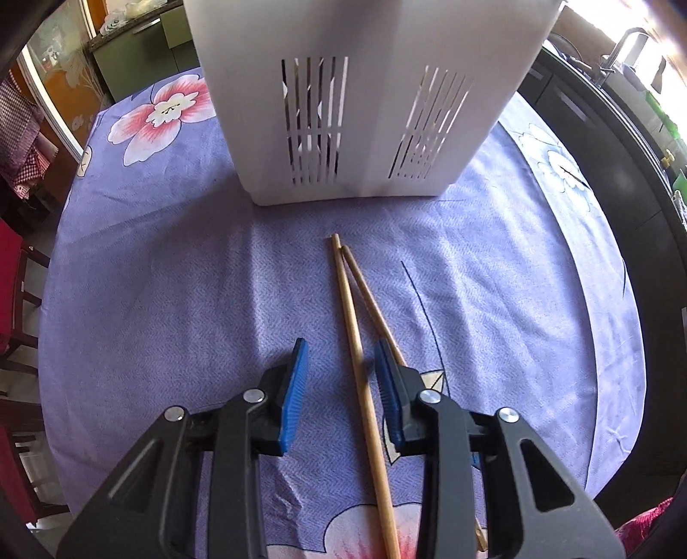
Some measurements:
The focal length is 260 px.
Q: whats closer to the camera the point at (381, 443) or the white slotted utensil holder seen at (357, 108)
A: Going with the white slotted utensil holder seen at (357, 108).
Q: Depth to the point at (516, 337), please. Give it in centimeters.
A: 14.0 cm.
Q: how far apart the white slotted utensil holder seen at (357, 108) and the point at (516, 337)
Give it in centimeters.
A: Just about 15.8 cm.
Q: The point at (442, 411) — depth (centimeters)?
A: About 6.9 cm from the camera.
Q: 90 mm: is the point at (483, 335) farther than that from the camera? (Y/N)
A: Y
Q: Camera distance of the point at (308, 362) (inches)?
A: That's 5.0 in.
